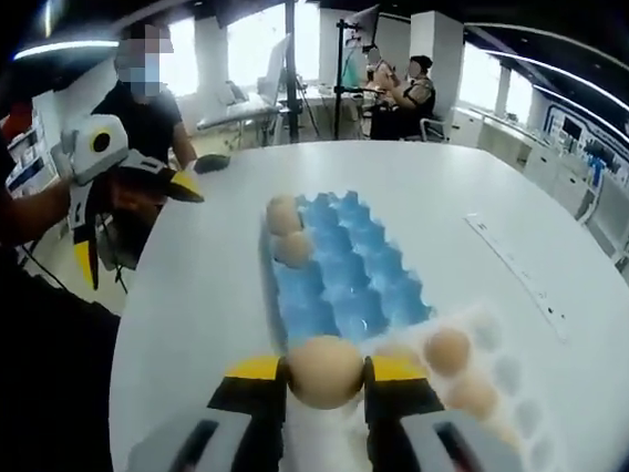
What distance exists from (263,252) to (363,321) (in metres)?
0.17

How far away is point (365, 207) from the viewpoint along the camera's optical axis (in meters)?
0.33

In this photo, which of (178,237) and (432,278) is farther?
(178,237)

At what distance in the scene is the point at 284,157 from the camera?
590 mm

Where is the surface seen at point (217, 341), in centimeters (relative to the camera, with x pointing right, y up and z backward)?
(-10.2, -10.8, -20.9)

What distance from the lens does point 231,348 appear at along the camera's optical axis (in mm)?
204

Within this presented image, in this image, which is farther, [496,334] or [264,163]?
[264,163]

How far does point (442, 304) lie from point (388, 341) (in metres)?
0.11

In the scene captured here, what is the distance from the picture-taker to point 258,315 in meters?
0.24

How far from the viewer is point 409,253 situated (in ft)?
1.01

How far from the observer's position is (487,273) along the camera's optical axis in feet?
0.89

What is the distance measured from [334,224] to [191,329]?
222 millimetres

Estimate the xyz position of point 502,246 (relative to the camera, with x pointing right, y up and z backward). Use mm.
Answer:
(331, -14, -315)

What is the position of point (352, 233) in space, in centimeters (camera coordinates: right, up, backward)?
(4.7, 0.3, -28.4)

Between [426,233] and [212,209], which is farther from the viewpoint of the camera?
[212,209]

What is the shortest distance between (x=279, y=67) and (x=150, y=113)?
44.2 cm

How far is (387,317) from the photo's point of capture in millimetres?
200

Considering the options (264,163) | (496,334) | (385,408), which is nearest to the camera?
(385,408)

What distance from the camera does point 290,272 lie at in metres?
0.24

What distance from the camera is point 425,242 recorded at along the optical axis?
0.32 meters

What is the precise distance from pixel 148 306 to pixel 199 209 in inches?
8.50

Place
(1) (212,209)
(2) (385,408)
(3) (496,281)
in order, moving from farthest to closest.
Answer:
(1) (212,209) > (3) (496,281) > (2) (385,408)

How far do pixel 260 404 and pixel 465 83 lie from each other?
19.282 feet
